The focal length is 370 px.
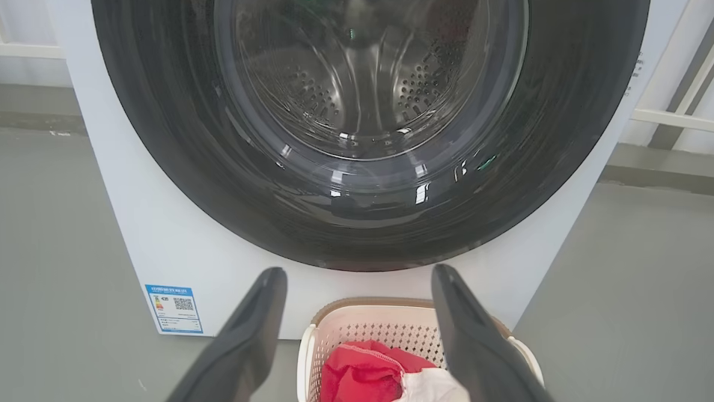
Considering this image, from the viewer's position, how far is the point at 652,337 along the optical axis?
684 mm

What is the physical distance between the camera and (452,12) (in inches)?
13.95

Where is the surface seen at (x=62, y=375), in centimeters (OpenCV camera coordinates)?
(-44.4, 26.3, 52.8)

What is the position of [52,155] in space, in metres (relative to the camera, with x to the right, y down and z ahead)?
(-0.879, -0.133, 1.040)

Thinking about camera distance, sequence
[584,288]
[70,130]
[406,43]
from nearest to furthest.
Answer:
[406,43]
[584,288]
[70,130]

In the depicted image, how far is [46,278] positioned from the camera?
68.1 centimetres

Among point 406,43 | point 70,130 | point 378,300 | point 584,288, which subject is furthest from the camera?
point 70,130

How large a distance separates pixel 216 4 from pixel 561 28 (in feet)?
1.01

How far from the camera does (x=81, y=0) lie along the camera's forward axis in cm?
33.0

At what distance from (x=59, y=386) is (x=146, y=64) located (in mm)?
505

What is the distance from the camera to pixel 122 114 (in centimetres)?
38.6

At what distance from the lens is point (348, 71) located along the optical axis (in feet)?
1.32

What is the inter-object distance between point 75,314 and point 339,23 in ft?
2.15

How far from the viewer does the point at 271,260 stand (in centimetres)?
49.8

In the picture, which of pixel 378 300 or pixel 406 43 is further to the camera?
pixel 378 300

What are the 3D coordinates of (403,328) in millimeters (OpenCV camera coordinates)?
(70, 193, 549)

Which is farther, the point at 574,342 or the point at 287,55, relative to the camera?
the point at 574,342

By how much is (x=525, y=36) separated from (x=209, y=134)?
318mm

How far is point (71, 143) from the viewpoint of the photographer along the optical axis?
1106 mm

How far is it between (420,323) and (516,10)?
1.372 ft

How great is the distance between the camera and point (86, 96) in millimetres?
369

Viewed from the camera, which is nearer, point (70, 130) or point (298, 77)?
point (298, 77)

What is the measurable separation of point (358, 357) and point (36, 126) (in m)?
1.28
